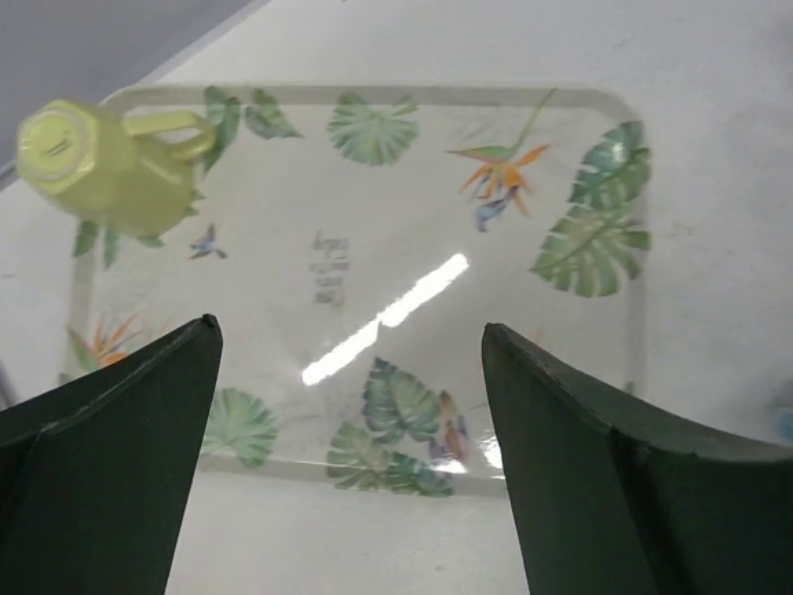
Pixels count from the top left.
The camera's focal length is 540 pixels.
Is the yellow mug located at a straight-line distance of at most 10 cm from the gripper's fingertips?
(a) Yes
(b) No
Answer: b
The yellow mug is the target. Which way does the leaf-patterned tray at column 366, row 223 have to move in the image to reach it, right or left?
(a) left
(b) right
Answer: a
